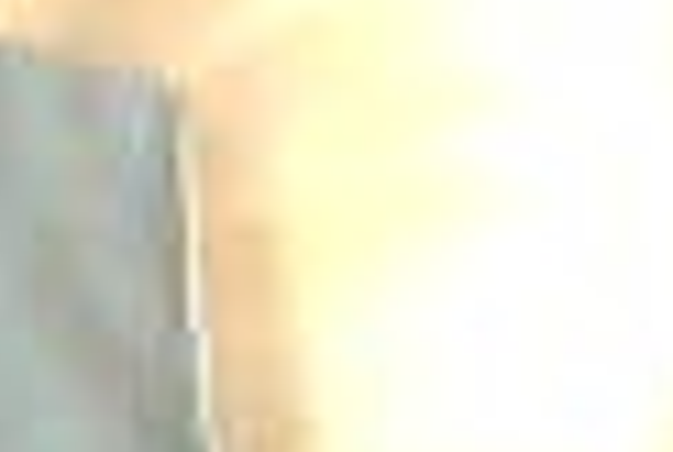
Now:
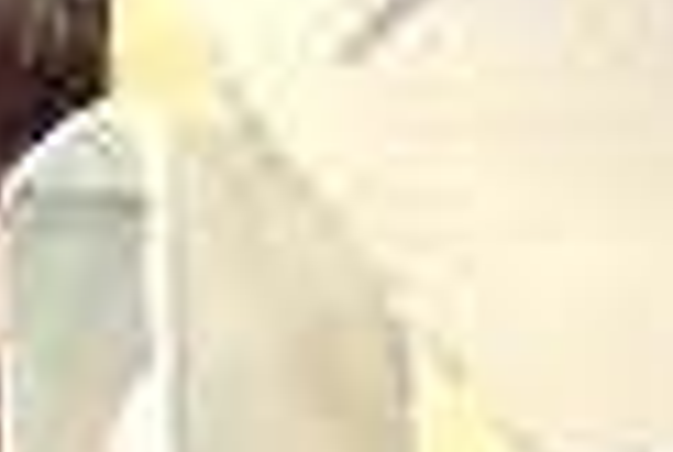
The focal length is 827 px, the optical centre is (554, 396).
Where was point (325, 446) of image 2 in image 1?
[72, 386]
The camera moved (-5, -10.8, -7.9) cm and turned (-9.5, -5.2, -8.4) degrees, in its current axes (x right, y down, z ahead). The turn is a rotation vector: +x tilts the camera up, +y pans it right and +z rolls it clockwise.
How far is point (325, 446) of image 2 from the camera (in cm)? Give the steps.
In image 1: (72, 386)
Lens distortion: too large to triangulate
Depth by eye: about 40.0 cm
